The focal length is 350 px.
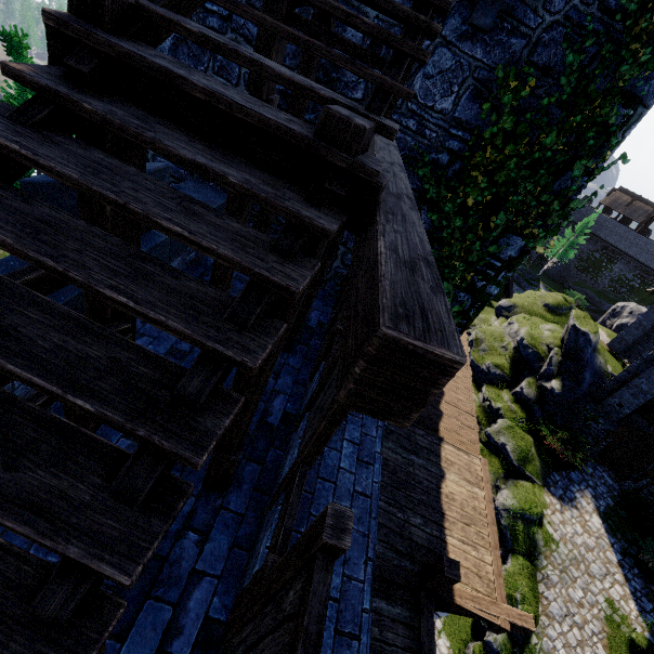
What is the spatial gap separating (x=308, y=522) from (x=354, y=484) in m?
0.66

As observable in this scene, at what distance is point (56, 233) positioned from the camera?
59.3 inches

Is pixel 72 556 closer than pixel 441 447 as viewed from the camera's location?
Yes

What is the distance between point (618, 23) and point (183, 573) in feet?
28.4

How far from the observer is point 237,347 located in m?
1.41

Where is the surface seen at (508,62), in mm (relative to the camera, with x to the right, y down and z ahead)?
(2714, -3950, 5165)

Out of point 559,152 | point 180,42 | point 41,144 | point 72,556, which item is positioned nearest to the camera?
point 72,556

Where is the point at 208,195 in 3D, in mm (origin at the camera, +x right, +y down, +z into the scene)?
(-2458, -2736, 7239)

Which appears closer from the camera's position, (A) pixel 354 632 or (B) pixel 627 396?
(A) pixel 354 632

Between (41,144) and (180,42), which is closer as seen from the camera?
(41,144)

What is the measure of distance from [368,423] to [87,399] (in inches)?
136

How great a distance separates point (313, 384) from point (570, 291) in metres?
54.3

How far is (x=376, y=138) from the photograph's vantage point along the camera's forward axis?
375cm

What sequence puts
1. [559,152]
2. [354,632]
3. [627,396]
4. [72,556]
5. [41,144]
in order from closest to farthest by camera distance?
1. [72,556]
2. [41,144]
3. [354,632]
4. [559,152]
5. [627,396]

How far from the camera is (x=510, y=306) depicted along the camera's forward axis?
24875mm

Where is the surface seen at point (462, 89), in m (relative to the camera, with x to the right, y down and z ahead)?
(2.21, -3.85, 5.61)

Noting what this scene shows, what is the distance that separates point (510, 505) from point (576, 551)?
2.89 m

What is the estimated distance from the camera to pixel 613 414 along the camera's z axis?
55.3 feet

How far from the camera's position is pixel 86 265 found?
1428mm

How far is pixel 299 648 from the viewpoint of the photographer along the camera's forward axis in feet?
4.01

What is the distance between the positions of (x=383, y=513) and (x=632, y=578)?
1323 cm

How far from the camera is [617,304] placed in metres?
33.5

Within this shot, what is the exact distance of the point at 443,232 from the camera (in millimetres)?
6712
